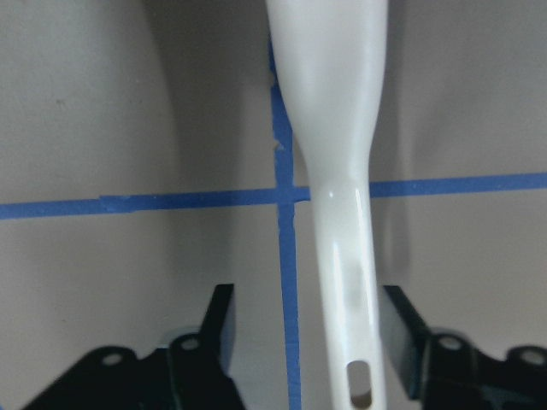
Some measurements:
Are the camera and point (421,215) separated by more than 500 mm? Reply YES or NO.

NO

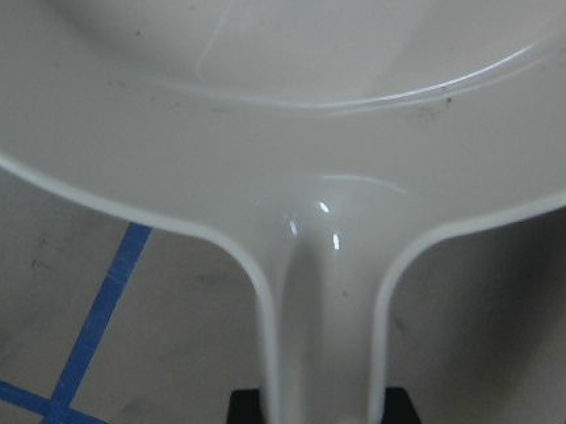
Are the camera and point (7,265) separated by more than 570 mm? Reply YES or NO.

NO

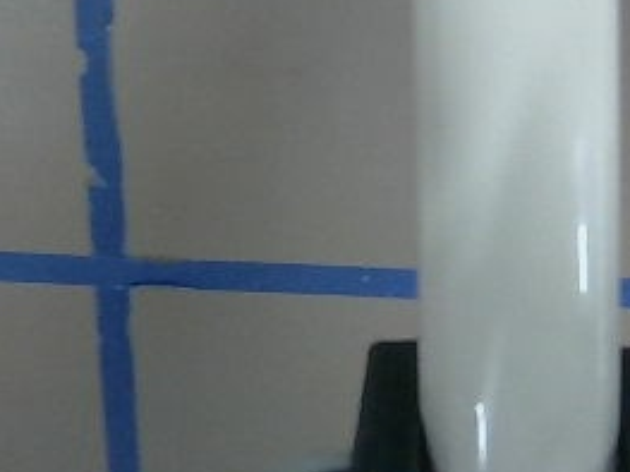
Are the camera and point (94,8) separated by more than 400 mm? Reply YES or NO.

NO

